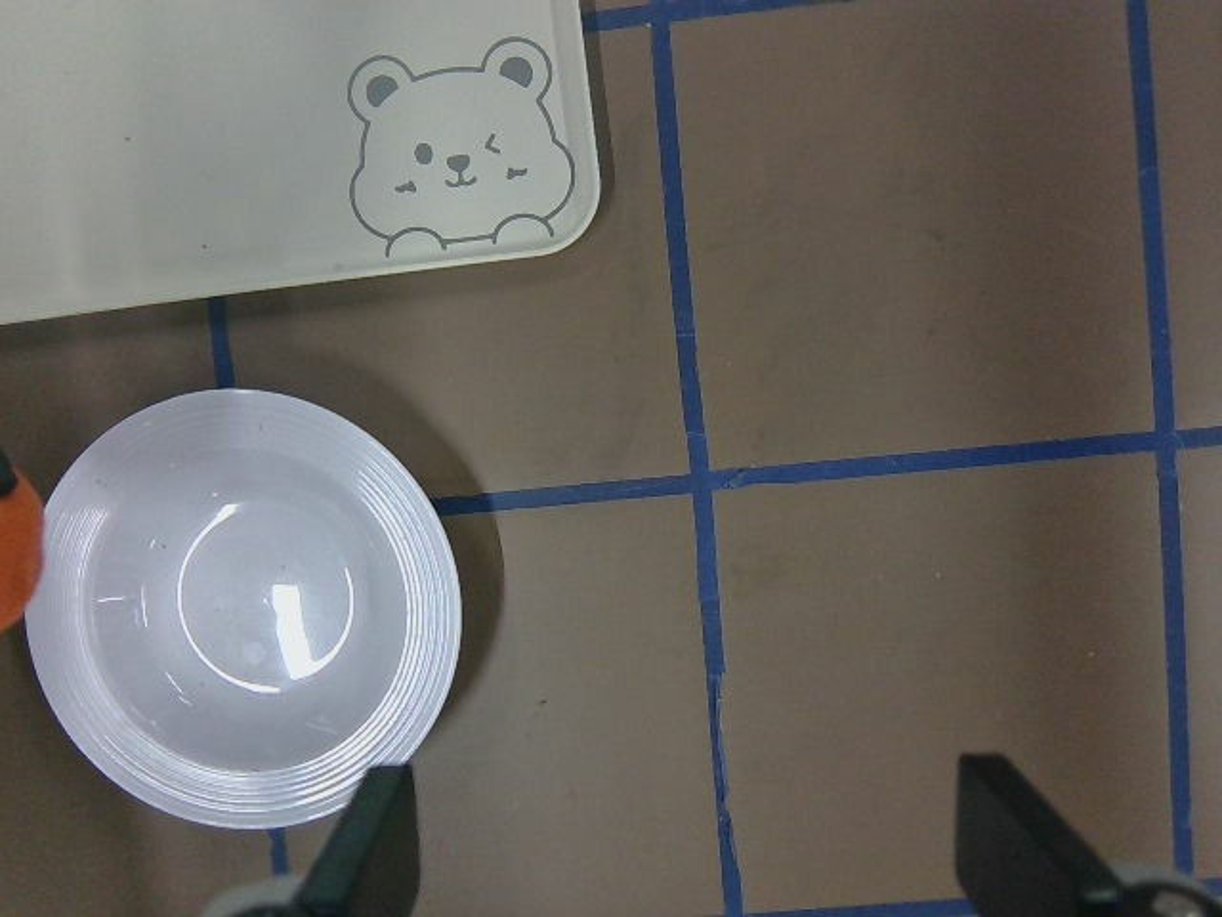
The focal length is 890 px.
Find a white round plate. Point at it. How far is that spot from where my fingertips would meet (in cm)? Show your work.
Where the fingertips would meet: at (680, 778), depth ≈ 16.0 cm
White round plate: at (243, 616), depth ≈ 47.8 cm
Forward = object depth - fingertip depth = 47.8 - 16.0 = 31.8 cm
Right of the fingertips ≈ -21.2 cm
Down from the fingertips ≈ 2.7 cm
Distance = √(forward² + right² + down²) = √(31.8² + (-21.2)² + 2.7²) = 38.3 cm
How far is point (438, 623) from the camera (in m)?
0.455
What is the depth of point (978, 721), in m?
0.472
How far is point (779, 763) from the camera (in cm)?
47.9
